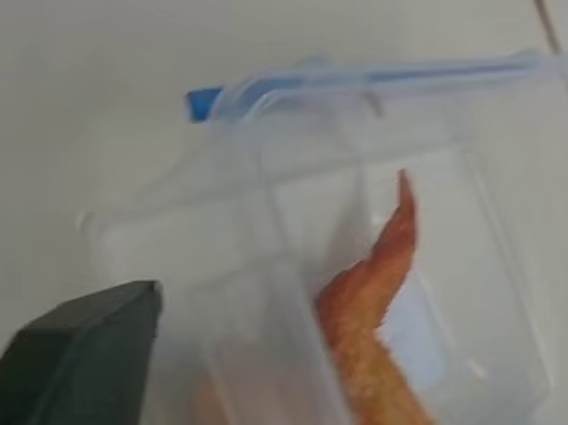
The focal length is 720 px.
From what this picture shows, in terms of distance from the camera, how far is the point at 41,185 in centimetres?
15.4

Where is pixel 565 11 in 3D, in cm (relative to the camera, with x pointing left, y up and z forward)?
(-15.7, 11.3, 39.4)

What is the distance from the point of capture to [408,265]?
0.189 metres

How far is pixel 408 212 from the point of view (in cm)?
19.9

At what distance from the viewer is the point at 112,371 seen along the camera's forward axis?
8.1cm

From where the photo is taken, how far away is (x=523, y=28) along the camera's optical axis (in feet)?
1.125

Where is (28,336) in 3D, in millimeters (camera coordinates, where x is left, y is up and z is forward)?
(26, -13, 76)

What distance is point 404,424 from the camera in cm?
17.2

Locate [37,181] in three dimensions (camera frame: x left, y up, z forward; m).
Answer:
(0.051, 0.006, 0.154)

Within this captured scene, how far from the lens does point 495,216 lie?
26.4cm

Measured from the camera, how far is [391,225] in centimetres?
19.7

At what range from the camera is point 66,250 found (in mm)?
153
